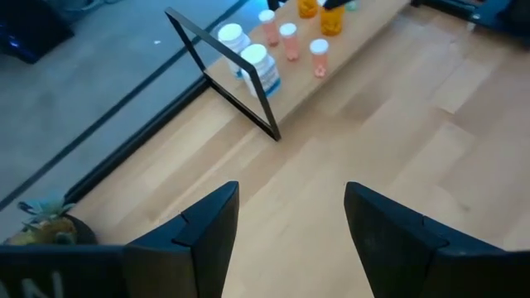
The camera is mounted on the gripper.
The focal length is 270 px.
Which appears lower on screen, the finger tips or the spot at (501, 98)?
the finger tips
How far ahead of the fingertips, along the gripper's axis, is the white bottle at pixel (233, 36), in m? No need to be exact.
0.36 meters
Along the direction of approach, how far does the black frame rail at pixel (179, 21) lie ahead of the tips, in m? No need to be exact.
0.33 meters
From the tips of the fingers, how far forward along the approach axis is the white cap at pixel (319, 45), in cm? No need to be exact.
33 centimeters
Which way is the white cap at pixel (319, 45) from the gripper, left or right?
right
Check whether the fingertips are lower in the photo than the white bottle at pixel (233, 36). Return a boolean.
true
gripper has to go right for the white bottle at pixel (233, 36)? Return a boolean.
false
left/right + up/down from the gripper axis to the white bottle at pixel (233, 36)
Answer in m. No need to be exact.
left 0.06 meters, then up 0.08 meters
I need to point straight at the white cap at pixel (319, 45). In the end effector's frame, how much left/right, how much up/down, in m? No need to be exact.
right 0.07 meters, then up 0.07 meters
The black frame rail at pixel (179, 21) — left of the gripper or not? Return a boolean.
true
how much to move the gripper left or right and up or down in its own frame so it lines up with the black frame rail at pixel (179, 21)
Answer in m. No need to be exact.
left 0.14 meters, then up 0.10 meters
